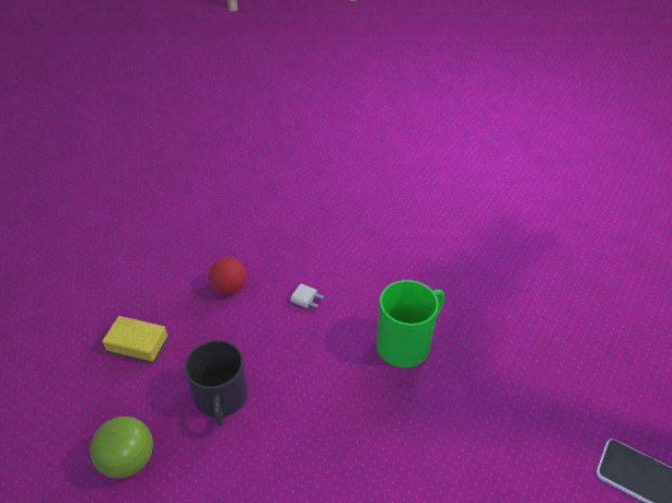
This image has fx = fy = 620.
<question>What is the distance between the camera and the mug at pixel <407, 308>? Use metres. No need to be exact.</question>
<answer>That's 1.06 metres.</answer>
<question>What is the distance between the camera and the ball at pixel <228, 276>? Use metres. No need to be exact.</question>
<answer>That's 1.09 metres.</answer>
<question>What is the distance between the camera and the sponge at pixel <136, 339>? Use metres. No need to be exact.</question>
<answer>That's 1.02 metres.</answer>
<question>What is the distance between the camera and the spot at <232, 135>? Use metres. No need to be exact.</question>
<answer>That's 1.48 metres.</answer>
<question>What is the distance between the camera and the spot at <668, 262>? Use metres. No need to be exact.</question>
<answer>That's 1.20 metres.</answer>
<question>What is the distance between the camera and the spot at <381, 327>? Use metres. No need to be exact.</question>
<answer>That's 0.99 metres.</answer>
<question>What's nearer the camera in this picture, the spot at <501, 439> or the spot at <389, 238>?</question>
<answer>The spot at <501, 439> sits closer.</answer>
